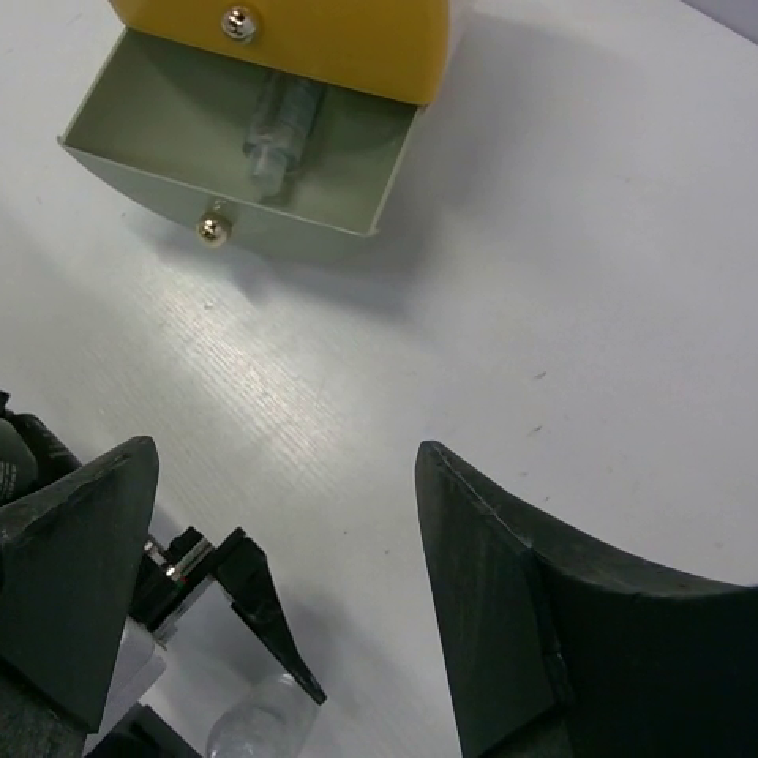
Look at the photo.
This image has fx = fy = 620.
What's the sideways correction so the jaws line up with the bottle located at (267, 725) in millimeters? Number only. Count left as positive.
13

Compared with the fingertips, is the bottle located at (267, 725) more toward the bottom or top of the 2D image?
bottom

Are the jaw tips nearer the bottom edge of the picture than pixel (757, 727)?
no

